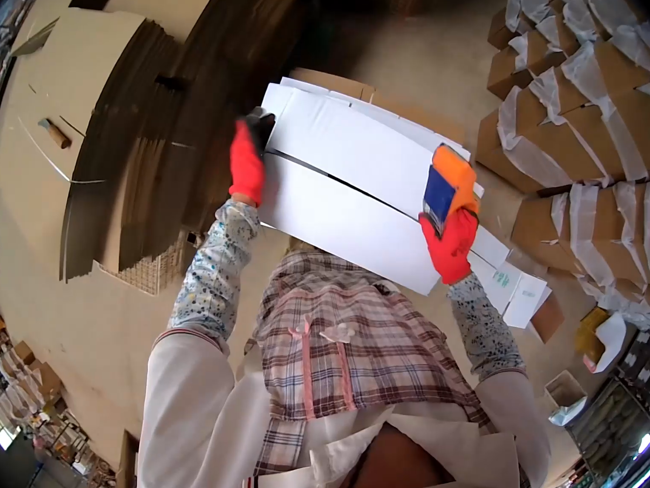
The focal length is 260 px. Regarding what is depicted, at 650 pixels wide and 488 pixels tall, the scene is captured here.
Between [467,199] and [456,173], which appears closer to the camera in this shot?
[456,173]

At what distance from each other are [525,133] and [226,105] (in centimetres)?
116.4

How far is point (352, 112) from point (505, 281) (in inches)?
47.17

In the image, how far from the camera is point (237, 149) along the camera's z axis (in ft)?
1.225

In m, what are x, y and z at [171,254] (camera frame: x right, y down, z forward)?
(-0.788, 0.050, 1.187)

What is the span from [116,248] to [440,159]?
0.754 metres

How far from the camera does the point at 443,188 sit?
346mm

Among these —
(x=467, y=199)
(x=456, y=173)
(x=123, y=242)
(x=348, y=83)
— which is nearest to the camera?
(x=456, y=173)

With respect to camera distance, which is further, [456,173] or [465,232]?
[465,232]

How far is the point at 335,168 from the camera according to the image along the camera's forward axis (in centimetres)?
42.8

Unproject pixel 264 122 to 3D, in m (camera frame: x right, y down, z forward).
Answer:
(-0.105, -0.215, 0.422)

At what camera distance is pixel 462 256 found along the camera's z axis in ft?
1.327

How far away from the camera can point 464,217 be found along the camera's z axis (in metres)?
0.385

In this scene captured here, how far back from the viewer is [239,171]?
38.2cm

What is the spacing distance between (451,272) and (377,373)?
0.854 feet

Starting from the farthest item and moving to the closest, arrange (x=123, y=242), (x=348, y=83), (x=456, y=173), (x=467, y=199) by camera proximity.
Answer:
1. (x=348, y=83)
2. (x=123, y=242)
3. (x=467, y=199)
4. (x=456, y=173)

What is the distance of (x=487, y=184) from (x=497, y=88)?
55.9 cm

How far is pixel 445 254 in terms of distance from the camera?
40.4 cm

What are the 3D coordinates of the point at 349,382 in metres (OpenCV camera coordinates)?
(0.023, 0.125, 0.216)

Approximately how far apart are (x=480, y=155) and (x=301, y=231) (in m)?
1.196

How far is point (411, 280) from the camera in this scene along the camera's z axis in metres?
0.482

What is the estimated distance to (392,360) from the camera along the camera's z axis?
0.824 feet
